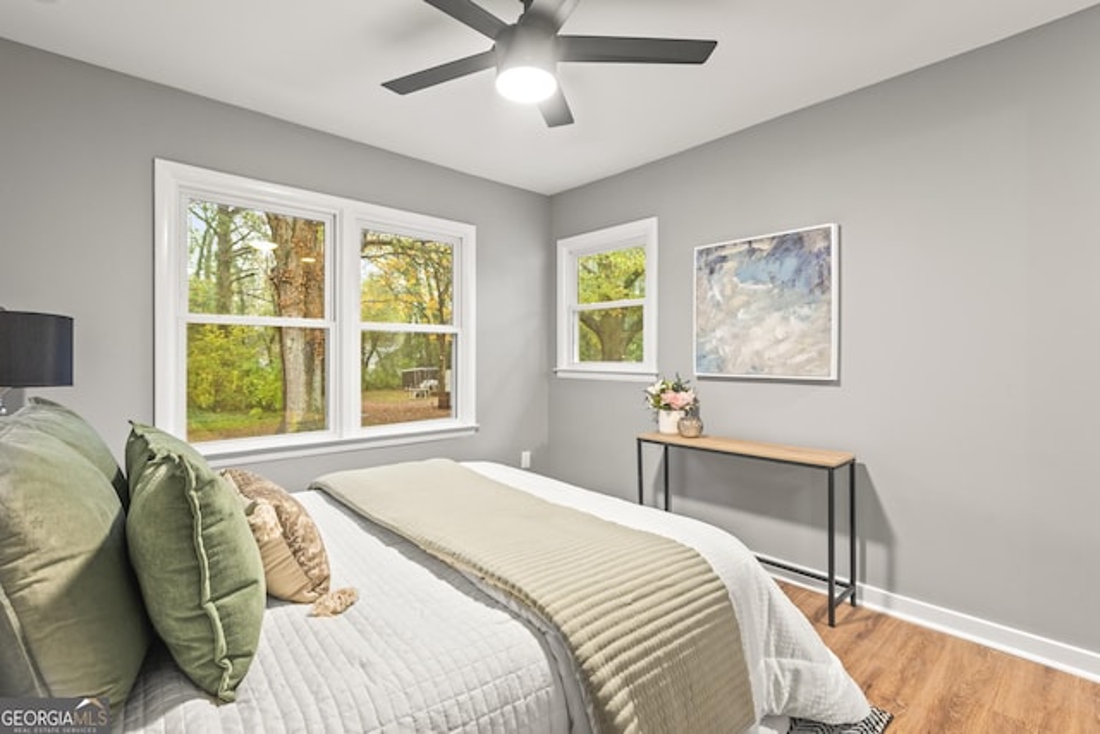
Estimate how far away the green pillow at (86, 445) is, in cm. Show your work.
Endpoints: (4, 417), (128, 503)
Physical size ≈ 39.4 cm
Size in pixels = sqrt((128 - 4)^2 + (503 - 417)^2) = 151 px
Focal length ≈ 540 px
Distance = focal length * physical size / size in pixels = 540 * 39.4 / 151 = 140.9 cm
